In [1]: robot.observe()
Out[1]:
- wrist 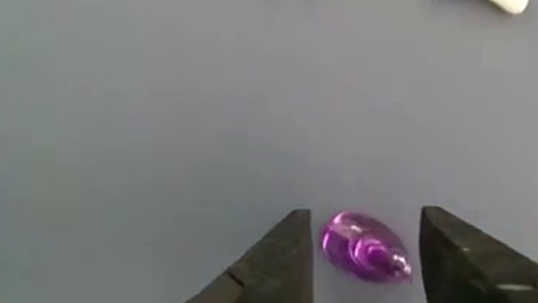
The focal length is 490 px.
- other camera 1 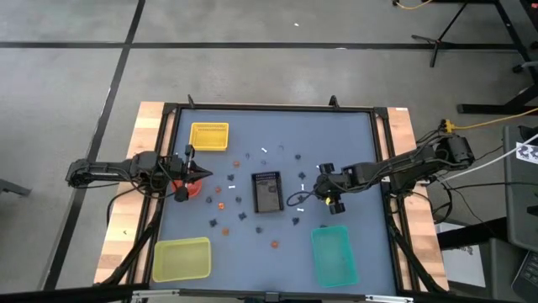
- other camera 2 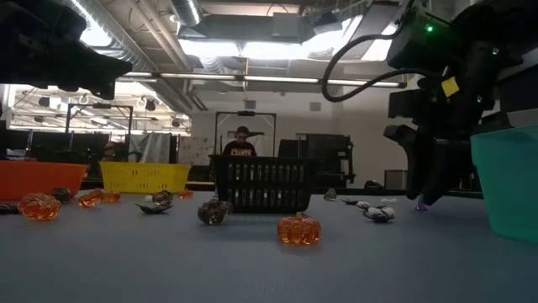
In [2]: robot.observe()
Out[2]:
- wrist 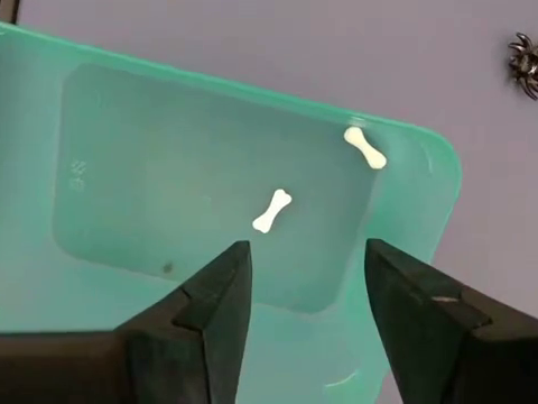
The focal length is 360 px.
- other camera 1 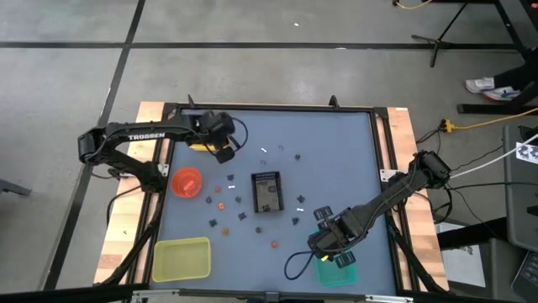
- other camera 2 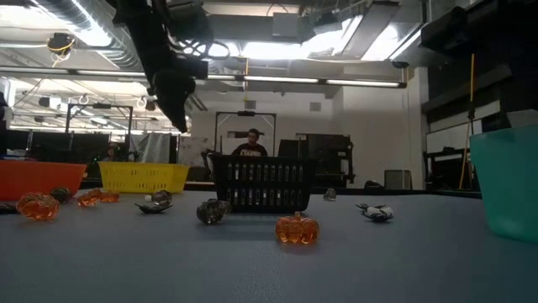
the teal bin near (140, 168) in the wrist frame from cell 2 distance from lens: 7.7 in.
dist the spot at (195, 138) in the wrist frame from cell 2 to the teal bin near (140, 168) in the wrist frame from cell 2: 1.4 in.
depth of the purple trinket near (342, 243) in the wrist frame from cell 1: 4.6 in.
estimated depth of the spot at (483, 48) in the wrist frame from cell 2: 6.6 in.
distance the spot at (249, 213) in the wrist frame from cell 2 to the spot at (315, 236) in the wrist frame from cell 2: 1.5 in.
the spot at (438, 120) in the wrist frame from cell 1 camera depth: 4.7 in.
